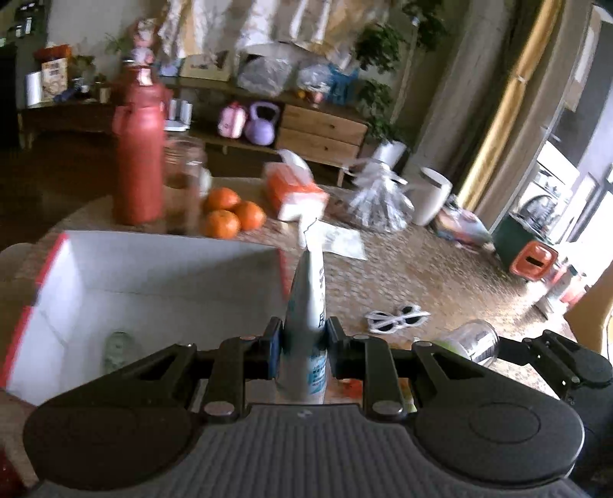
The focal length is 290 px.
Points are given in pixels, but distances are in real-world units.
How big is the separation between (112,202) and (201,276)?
0.306 m

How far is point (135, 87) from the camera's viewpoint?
30.1cm

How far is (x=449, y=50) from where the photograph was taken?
1312mm

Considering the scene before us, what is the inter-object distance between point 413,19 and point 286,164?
150.2 cm

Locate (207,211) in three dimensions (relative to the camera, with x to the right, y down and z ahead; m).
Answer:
(-0.175, -0.080, 0.498)

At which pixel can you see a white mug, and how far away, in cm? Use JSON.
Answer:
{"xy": [431, 195], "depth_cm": 65.4}

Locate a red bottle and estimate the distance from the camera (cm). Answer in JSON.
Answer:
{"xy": [140, 153], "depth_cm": 36.1}

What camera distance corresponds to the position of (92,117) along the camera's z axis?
4.309ft

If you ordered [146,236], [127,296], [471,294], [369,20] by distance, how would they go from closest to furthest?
[146,236]
[127,296]
[471,294]
[369,20]

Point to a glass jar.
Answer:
[184, 184]

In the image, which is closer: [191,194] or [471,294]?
[191,194]

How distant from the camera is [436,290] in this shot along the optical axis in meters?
0.535

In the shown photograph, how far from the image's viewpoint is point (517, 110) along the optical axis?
118.8cm

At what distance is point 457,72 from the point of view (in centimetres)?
130.3

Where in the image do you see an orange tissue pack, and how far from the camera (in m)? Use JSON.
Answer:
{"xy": [295, 192], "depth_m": 0.530}

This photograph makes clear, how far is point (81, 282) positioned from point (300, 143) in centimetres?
151.2

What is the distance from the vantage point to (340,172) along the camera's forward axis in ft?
5.700

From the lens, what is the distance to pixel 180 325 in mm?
338

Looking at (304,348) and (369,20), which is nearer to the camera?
(304,348)

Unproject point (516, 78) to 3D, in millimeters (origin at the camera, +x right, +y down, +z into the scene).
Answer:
(1213, -1006, 1055)

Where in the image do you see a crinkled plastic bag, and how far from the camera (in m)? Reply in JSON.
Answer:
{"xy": [379, 203], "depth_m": 0.621}

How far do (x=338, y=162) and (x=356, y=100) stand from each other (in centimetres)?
48.3
